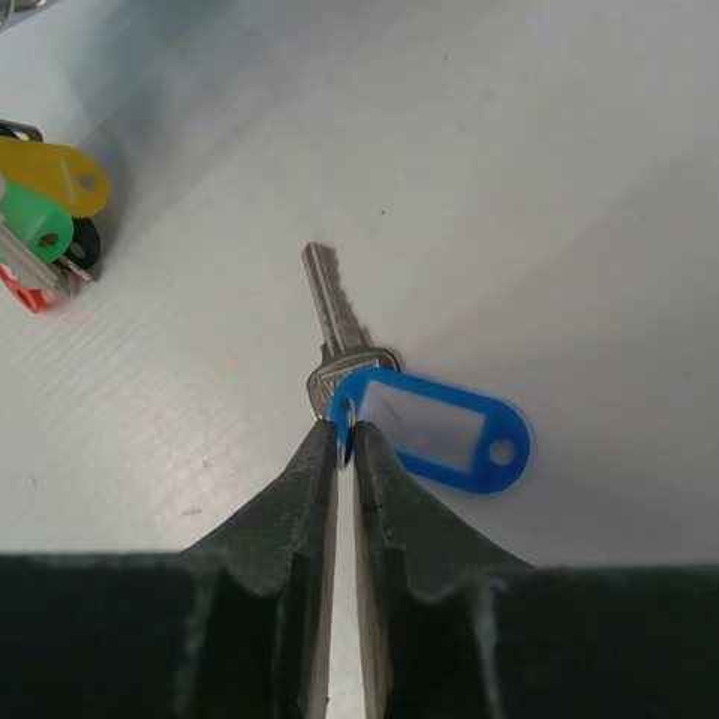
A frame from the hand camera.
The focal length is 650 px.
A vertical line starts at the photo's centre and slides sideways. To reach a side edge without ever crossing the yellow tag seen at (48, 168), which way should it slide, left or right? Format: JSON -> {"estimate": "right"}
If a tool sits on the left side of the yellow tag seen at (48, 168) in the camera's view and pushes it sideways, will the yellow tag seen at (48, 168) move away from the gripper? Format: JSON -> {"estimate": "no"}
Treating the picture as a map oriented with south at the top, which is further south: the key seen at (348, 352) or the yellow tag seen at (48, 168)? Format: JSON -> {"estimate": "the yellow tag"}
